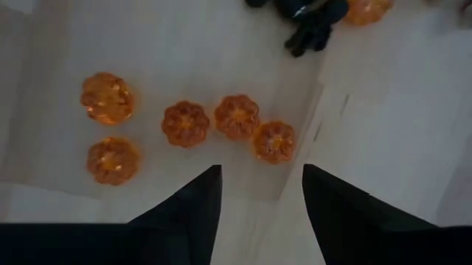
Width-wise, the small translucent orange pumpkin trinket at (186,122) comes in at 2.2 cm.
Relative to the camera, the small translucent orange pumpkin trinket at (186,122) sits at a depth of 11.7 cm.
